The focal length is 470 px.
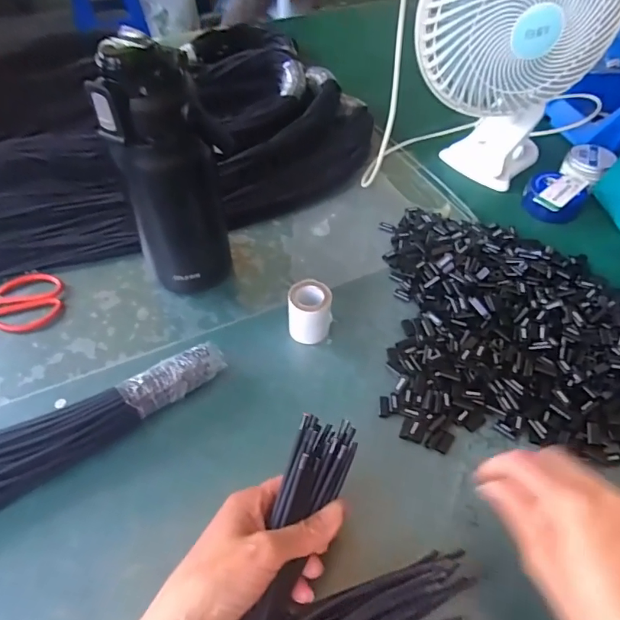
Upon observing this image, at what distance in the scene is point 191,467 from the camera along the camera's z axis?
401 millimetres

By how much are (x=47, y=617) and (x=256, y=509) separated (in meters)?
0.170

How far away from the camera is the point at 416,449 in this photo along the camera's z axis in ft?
1.336

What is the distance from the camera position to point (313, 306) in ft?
1.466

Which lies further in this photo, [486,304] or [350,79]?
[350,79]

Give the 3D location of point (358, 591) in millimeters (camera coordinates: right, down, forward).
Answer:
(34, 196, 328)

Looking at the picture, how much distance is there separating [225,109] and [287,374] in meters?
0.492

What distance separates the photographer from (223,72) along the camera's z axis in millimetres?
731

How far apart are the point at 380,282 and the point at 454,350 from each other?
12.4 cm

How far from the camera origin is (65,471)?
1.243 ft

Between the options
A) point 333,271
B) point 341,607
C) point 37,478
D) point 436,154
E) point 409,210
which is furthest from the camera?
point 436,154

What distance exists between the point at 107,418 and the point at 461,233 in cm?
43.0

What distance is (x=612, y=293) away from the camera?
51.7 cm

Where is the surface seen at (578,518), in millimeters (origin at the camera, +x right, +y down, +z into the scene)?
(148, 115, 261)

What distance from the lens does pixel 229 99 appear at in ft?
2.434

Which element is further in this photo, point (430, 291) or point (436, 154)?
point (436, 154)

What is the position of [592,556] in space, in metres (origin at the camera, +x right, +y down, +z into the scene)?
(0.151, 0.132, 0.252)

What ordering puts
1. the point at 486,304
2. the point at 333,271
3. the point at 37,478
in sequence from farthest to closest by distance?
the point at 333,271 > the point at 486,304 > the point at 37,478

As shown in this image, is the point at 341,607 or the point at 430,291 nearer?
the point at 341,607

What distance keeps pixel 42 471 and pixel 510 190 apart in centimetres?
63.1

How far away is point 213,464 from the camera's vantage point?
0.406 meters

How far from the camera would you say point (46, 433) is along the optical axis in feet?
1.277

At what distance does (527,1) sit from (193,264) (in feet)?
1.366
